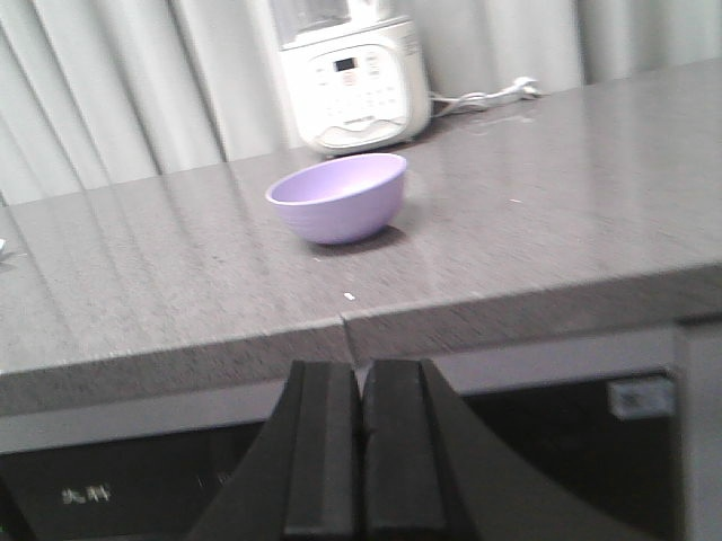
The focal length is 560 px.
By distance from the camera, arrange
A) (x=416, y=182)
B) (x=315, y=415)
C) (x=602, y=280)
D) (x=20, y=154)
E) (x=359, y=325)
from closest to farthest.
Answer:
(x=315, y=415) < (x=602, y=280) < (x=359, y=325) < (x=416, y=182) < (x=20, y=154)

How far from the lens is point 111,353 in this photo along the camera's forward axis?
0.43 m

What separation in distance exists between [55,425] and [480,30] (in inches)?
31.58

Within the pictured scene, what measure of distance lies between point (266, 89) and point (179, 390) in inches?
26.39

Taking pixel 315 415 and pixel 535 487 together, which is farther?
pixel 315 415

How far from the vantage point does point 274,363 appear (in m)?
0.42

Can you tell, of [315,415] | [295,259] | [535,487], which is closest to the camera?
[535,487]

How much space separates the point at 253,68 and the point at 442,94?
328 millimetres

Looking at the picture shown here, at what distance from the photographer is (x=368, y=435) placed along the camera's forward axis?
94 millimetres

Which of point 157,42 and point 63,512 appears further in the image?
point 157,42

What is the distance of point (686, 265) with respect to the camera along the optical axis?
1.177 feet

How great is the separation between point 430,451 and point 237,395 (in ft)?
1.23

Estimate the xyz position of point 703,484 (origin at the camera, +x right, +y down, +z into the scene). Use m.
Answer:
(0.265, 0.180, 0.437)

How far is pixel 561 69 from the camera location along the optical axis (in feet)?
2.99

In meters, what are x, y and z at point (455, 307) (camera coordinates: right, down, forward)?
(0.065, 0.038, 0.384)

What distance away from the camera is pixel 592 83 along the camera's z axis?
920mm

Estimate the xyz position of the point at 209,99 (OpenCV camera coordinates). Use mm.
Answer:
(-269, -272, 1002)

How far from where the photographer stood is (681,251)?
14.73 inches

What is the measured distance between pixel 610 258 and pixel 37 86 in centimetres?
100.7

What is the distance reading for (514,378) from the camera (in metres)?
0.42

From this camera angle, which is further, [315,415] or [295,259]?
[295,259]

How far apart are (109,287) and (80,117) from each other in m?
0.60

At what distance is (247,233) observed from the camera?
0.62 m
